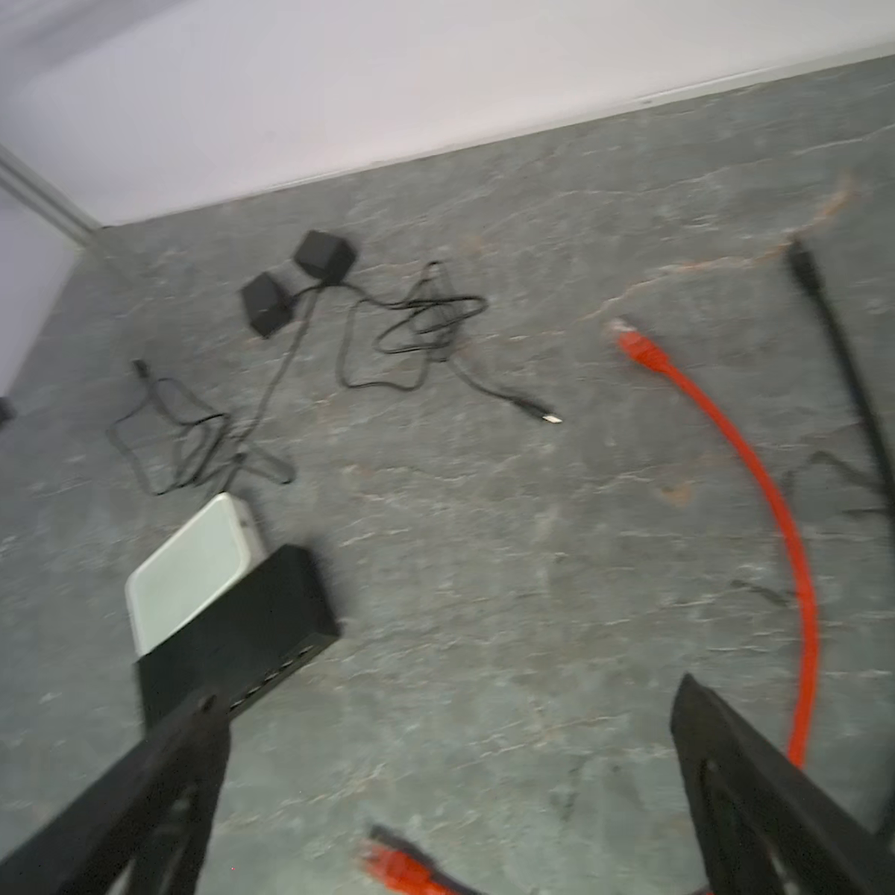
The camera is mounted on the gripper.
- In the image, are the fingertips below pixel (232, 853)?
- No
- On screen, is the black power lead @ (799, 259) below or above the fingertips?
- Above
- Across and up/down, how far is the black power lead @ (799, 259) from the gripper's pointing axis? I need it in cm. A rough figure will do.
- Right: 21 centimeters; up: 4 centimeters
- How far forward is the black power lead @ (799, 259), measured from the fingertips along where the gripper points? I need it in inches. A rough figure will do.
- Roughly 10 inches
